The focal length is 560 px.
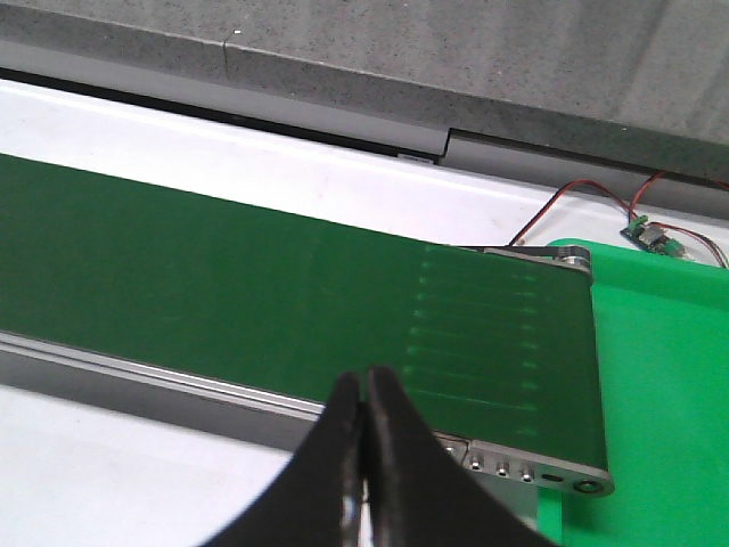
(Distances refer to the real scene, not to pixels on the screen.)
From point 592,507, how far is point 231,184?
399mm

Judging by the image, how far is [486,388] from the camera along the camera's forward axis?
1.070 feet

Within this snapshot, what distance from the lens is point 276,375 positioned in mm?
323

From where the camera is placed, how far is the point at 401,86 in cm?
51.1

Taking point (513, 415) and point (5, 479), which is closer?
point (513, 415)

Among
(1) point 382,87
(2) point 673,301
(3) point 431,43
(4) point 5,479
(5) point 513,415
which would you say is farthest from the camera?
(3) point 431,43

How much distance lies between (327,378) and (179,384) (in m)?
0.085

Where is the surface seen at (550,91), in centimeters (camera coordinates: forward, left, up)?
(51.0, -16.5, 15.4)

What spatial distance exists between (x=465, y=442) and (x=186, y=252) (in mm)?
220

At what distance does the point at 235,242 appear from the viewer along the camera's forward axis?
1.286 feet

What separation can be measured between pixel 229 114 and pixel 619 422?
467mm

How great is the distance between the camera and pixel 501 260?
0.398 meters

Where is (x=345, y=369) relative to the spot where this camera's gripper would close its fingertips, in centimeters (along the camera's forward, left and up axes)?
(21.1, 1.4, -3.2)

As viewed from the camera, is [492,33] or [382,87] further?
[492,33]

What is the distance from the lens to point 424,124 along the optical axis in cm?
54.8

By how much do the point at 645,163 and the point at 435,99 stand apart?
19.6cm

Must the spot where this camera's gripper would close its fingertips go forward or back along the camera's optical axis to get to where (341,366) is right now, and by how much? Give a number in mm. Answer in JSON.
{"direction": "forward", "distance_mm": 213}

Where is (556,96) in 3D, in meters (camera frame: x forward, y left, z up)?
(0.505, -0.169, 0.149)

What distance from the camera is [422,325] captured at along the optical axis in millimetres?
355

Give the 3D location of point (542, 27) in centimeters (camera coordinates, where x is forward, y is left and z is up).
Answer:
(60.4, -18.7, 25.1)

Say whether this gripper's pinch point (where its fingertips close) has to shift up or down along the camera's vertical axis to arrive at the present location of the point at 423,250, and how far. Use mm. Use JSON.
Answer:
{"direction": "up", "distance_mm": 40}

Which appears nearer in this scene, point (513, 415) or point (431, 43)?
point (513, 415)

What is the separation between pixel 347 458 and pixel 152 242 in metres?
0.340

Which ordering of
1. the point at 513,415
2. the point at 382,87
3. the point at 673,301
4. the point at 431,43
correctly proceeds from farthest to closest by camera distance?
the point at 431,43 → the point at 382,87 → the point at 673,301 → the point at 513,415

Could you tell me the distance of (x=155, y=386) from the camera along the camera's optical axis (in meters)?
0.326

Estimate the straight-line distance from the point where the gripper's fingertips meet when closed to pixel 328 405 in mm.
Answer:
23

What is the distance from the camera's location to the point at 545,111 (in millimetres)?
493
